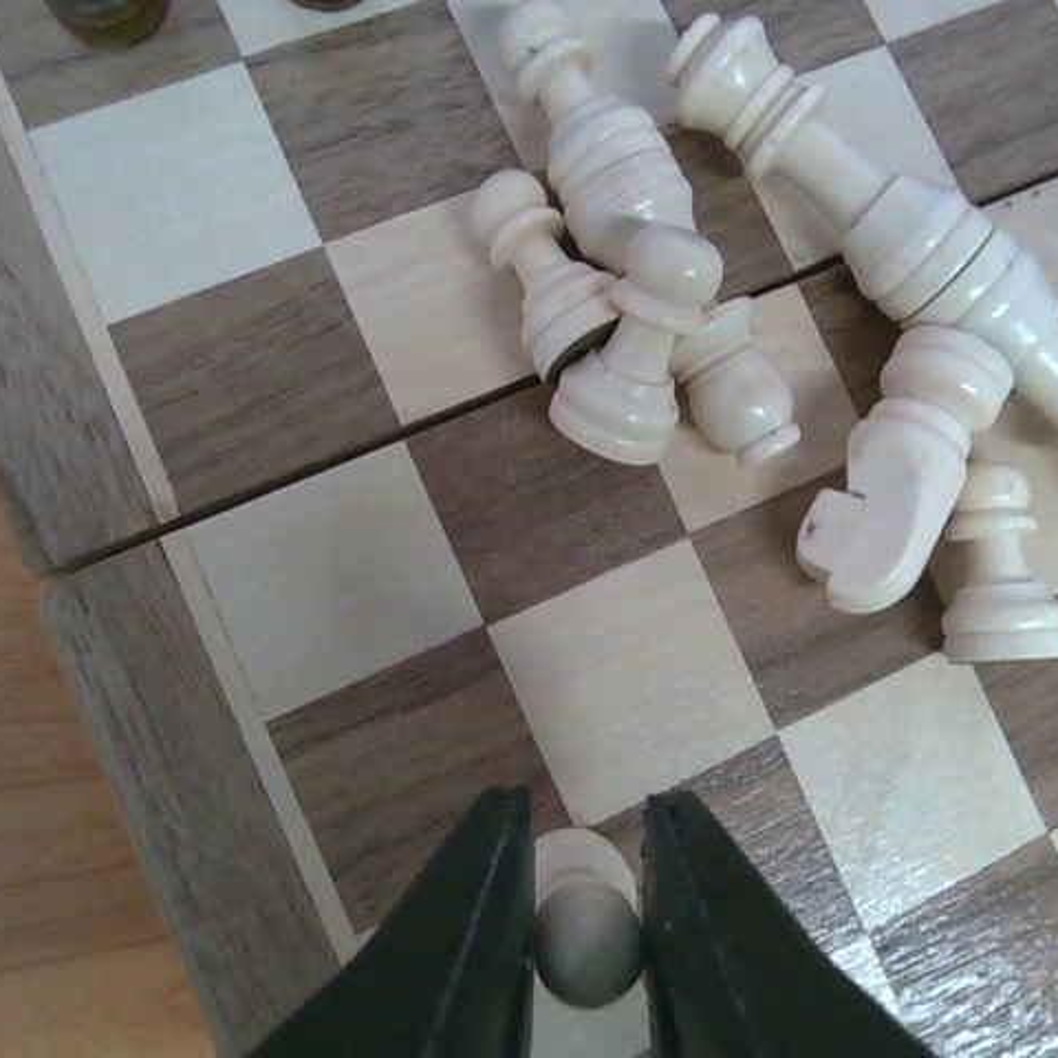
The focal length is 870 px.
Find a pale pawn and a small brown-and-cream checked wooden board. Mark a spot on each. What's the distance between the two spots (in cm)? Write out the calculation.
Pale pawn: pixel (999, 618), depth ≈ 11.1 cm
Small brown-and-cream checked wooden board: pixel (402, 605), depth ≈ 11.4 cm
Offset in the image plane ≈ 7.8 cm
Depth offset = 11.4 - 11.1 = 0.3 cm
Straight-line distance = sqrt(offset in the image plane^2 + depth offset^2) = sqrt(7.8^2 + 0.3^2) = 7.8 cm
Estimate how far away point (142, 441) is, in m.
0.11
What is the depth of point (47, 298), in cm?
11.4
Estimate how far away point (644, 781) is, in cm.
11.6
